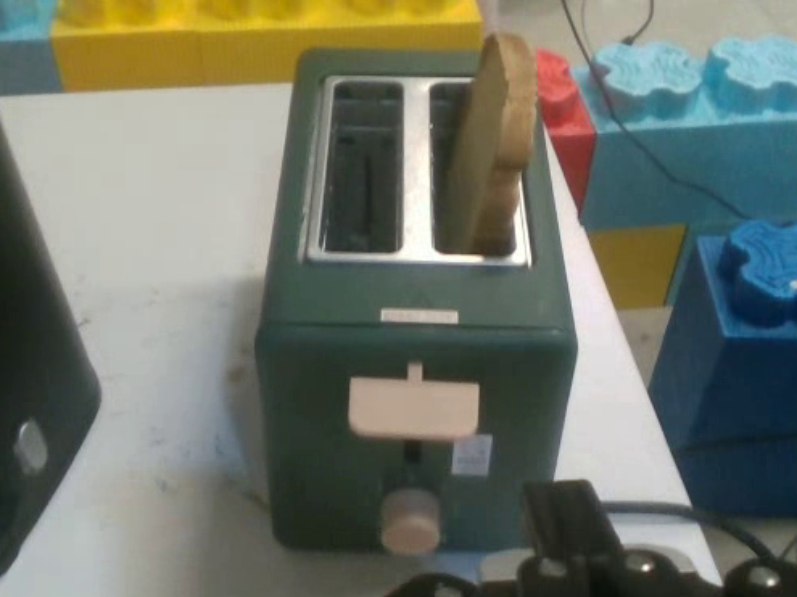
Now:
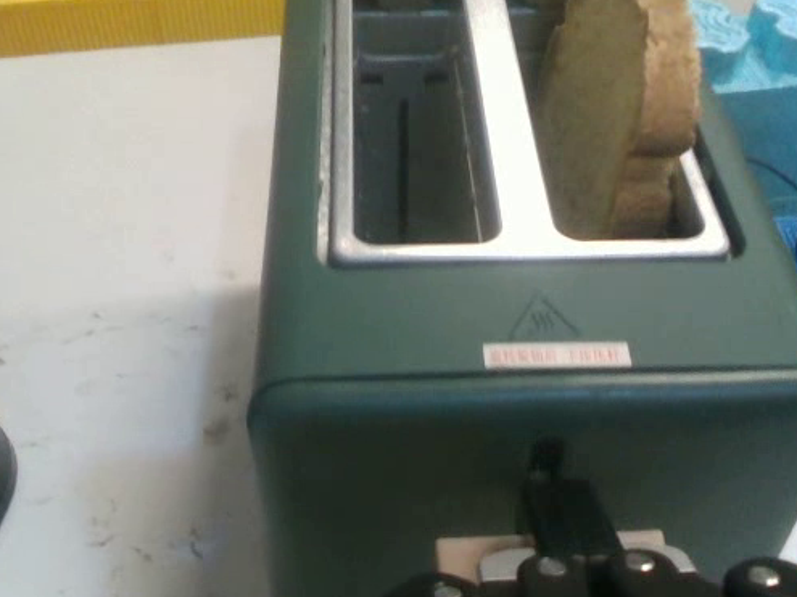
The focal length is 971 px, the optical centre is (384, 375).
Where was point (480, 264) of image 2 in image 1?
[387, 265]
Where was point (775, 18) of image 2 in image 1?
[726, 64]
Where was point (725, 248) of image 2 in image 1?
[528, 260]
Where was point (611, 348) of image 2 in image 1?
[448, 314]
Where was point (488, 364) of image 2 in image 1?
[382, 319]
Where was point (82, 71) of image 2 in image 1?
[144, 108]
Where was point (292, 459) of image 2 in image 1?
[277, 366]
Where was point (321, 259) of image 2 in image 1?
[299, 259]
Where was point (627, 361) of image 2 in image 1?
[456, 321]
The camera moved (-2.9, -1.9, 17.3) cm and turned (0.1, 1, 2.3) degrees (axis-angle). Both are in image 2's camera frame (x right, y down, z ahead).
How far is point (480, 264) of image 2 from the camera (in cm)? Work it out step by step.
Same point in image 1: (387, 265)
Lens distortion: small
Without the rotation = (387, 265) rotated by (-0.1, -1, -2.3) degrees = (366, 267)
Shift in x = 366 − 480 = -114 px
Pixels from centre = 366 − 384 = -18 px
Depth = (focal length × move right − pixels from centre × move ahead) / shift = (971 × (-2.9) − (-18) × 17.3) / (-114) = (-2815.9 − (-311.4)) / (-114) = -2504.5 / (-114) = 22.0 cm
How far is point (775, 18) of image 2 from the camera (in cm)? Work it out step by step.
Same point in image 1: (726, 64)
Lens distortion: small
Without the rotation = (726, 64) rotated by (-0.1, -1, -2.3) degrees = (694, 55)
Shift in x = 694 − 775 = -81 px
Pixels from centre = 694 − 384 = 310 px
Depth = (focal length × move right − pixels from centre × move ahead) / shift = (971 × (-2.9) − 310 × 17.3) / (-81) = (-2815.9 − 5363) / (-81) = -8178.9 / (-81) = 101.0 cm
